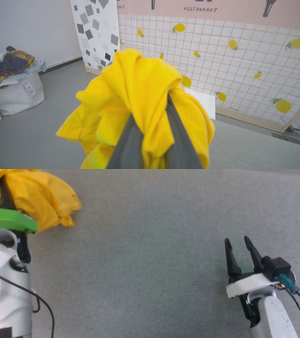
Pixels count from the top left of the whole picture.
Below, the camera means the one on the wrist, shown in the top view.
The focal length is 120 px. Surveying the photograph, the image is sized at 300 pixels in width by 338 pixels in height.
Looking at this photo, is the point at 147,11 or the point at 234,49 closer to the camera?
the point at 234,49

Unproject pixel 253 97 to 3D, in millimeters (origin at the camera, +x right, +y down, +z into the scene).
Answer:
(656, 109, 698)

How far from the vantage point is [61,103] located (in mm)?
920

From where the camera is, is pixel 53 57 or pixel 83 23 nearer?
pixel 83 23

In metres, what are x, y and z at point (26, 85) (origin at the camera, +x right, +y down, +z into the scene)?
(-0.870, 0.036, 0.783)

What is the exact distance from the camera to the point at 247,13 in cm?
55.0

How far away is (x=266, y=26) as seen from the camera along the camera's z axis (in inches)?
21.20

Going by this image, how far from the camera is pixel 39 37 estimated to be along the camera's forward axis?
1161 millimetres

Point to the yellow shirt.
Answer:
(140, 89)

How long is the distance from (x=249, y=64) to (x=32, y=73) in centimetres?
144.4

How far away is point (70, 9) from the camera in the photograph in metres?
1.322

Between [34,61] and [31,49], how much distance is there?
1.548 feet

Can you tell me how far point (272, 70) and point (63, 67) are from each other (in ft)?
6.494

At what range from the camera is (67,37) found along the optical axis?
1420mm

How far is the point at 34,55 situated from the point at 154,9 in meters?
1.329

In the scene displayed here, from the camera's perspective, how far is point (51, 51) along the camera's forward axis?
4.318ft

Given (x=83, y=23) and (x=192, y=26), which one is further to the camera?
(x=83, y=23)

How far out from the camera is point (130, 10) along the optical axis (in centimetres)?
79.6
